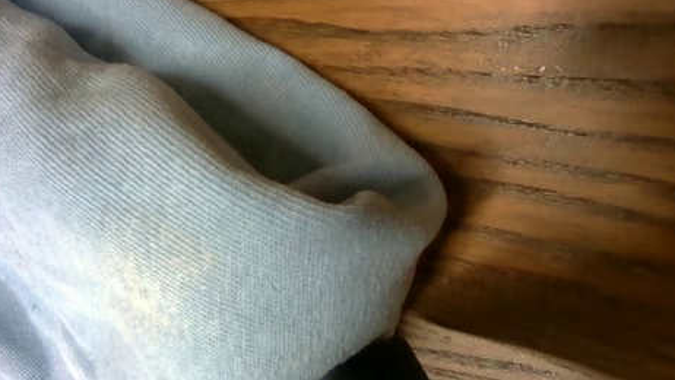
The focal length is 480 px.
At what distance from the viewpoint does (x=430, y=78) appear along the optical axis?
9.0 cm

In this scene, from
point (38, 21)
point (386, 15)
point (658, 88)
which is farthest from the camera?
point (38, 21)

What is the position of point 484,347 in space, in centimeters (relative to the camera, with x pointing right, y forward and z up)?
(3.2, 9.9, -3.4)

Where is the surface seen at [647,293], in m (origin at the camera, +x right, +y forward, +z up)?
(0.055, 0.079, -0.018)

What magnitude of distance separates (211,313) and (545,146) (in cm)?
7.1

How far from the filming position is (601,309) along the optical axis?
8.4 centimetres

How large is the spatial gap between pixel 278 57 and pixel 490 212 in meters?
0.056

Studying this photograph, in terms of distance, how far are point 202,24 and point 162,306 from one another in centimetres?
6.3

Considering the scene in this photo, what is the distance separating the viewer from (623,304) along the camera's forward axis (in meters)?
0.082

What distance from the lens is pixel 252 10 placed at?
0.108 metres

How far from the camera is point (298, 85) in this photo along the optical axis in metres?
0.102

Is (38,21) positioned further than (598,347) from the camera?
Yes

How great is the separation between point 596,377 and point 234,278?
0.238ft

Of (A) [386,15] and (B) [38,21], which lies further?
(B) [38,21]

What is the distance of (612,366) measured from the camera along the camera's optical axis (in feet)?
0.281

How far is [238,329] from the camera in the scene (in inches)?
3.64

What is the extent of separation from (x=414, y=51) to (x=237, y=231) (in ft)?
0.156

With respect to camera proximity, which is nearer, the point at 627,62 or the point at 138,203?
the point at 627,62

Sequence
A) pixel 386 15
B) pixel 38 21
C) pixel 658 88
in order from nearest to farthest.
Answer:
pixel 658 88 < pixel 386 15 < pixel 38 21

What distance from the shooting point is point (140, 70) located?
0.106 m

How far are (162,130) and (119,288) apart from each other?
0.121ft

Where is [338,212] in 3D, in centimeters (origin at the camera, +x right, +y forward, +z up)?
(0.0, 8.3, -0.4)

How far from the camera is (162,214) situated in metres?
0.095
